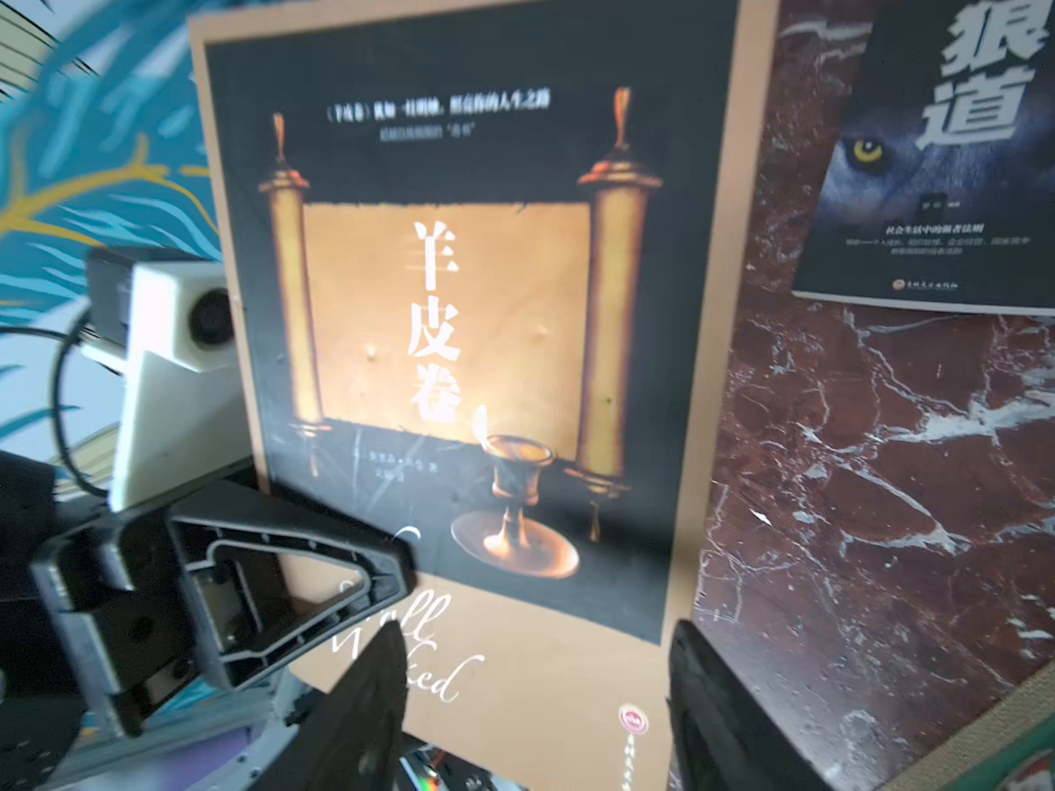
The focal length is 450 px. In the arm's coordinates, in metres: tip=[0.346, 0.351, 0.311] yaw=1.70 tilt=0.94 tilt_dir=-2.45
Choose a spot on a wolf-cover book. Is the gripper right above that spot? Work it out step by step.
Wolf-cover book: at (988, 151)
Where the gripper would land: (609, 618)
Error right in the image ≈ 0.154 m
Error up in the image ≈ 0.233 m
Image right, in the arm's axes = (cos(yaw), sin(yaw)) = (cos(1.70), sin(1.70)) = (-0.129, 0.992)
Image up, in the arm's axes = (-sin(yaw), cos(yaw)) = (-0.992, -0.129)
Move = error right × image right + error up × image up = 0.154 × (-0.129, 0.992) + 0.233 × (-0.992, -0.129) = (-0.251, 0.123) m
Target = tip + move = (0.346, 0.351) + (-0.251, 0.123) = (0.095, 0.474) m
Length of the move = √((-0.251)² + 0.123²) = 0.280 m
Lined up (within 0.02 m)? 0.280 ≥ 0.02, so no
